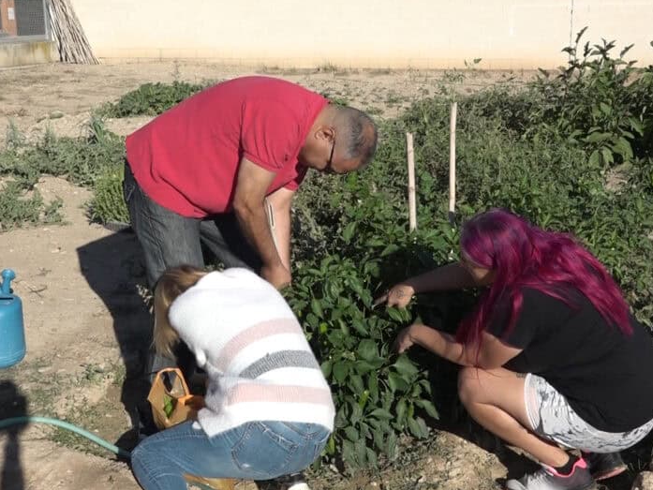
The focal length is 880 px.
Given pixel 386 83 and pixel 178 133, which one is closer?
pixel 178 133

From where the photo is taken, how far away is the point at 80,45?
587 inches

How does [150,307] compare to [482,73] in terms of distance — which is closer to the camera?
[150,307]

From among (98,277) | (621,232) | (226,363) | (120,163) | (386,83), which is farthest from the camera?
(386,83)

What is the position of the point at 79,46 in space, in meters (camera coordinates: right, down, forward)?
(-4.19, -3.36, 14.93)

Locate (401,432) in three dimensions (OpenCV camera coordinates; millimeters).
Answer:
(309, 773, 3646)

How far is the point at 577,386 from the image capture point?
309cm

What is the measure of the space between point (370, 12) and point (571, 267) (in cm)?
1190

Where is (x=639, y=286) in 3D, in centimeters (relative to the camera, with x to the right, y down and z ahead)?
(153, 20, 432)

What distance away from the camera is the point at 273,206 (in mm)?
3866

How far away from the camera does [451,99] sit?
7934 mm

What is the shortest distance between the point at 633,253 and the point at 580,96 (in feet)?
8.00

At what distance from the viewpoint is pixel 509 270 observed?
9.85 ft

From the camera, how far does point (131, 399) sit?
4290 millimetres

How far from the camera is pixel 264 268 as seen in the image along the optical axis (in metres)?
3.66

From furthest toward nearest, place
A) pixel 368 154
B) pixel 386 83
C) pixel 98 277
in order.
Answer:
pixel 386 83
pixel 98 277
pixel 368 154

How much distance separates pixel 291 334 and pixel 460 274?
1.01m

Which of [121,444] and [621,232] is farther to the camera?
[621,232]

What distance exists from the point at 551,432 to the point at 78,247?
3.94 metres

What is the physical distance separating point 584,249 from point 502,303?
44cm

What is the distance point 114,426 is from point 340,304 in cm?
133

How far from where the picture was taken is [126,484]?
3410mm

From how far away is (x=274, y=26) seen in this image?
47.7 feet
